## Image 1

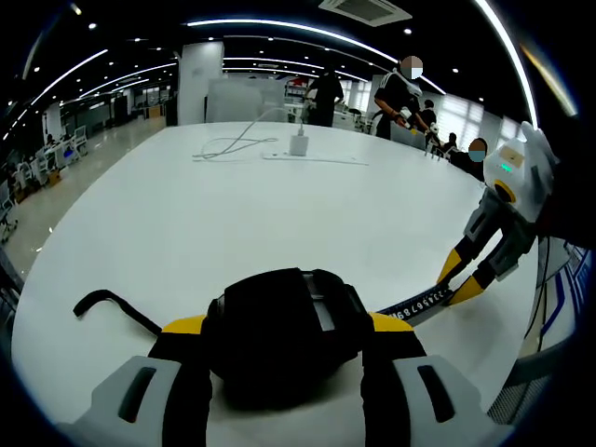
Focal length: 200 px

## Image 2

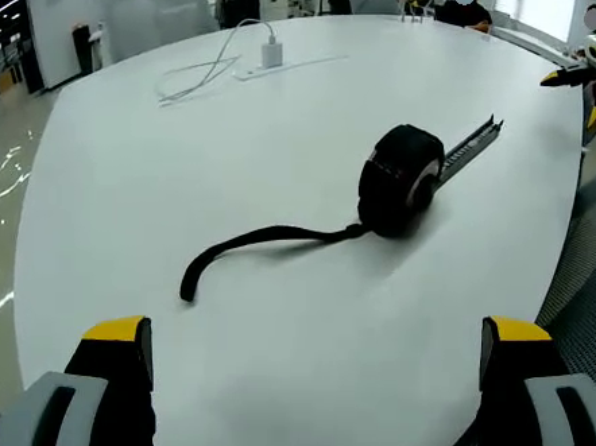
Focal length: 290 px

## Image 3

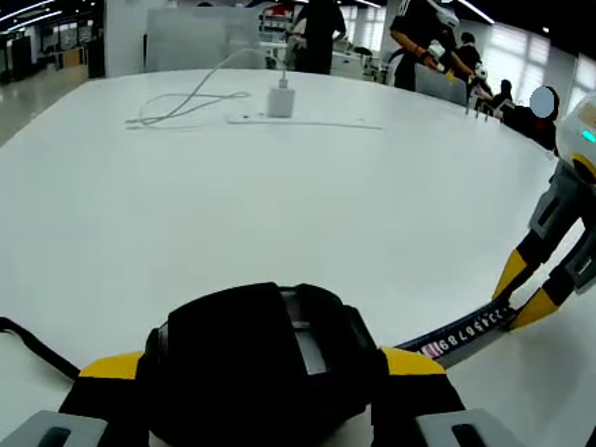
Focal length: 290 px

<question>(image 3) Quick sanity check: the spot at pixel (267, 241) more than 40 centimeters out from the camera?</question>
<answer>nope</answer>
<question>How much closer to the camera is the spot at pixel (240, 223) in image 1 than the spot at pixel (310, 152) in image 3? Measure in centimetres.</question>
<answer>14.1 centimeters</answer>
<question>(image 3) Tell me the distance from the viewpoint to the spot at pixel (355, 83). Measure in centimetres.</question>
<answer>approx. 102.9 centimeters</answer>
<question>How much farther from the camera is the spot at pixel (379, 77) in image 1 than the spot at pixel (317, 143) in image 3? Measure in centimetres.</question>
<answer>417.8 centimeters</answer>
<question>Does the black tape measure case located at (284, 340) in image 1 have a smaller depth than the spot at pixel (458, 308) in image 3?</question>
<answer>yep</answer>
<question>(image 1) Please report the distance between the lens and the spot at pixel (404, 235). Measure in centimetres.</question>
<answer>approx. 26.9 centimeters</answer>
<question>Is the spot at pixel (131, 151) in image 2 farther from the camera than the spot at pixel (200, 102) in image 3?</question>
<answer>nope</answer>
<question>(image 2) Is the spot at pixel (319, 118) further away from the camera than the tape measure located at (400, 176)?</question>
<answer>yep</answer>
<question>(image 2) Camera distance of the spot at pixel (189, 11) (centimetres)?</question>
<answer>approx. 87.3 centimeters</answer>
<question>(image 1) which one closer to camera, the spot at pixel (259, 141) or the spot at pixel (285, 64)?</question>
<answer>the spot at pixel (259, 141)</answer>
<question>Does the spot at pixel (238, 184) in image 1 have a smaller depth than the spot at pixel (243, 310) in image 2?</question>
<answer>nope</answer>
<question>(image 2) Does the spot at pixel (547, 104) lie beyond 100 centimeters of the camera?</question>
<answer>nope</answer>
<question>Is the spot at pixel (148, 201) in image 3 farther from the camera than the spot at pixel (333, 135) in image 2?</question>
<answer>nope</answer>
